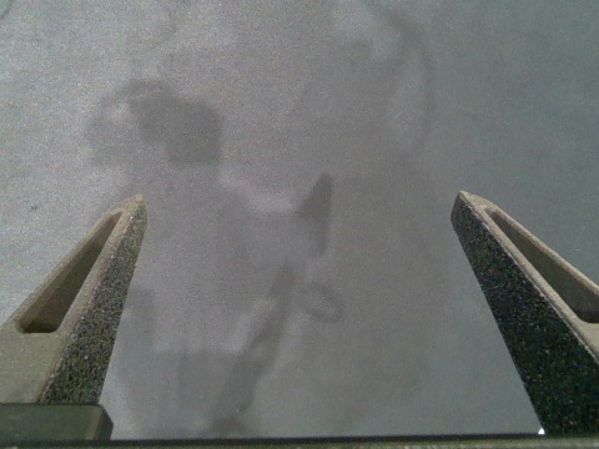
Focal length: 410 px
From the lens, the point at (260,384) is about 0.255 metres away.
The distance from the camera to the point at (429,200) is 0.257 metres.
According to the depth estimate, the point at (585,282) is 0.092 metres from the camera.
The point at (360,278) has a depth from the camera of 0.257 metres.
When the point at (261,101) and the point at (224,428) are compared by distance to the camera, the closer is the point at (261,101).
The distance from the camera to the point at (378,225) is 0.251 metres.
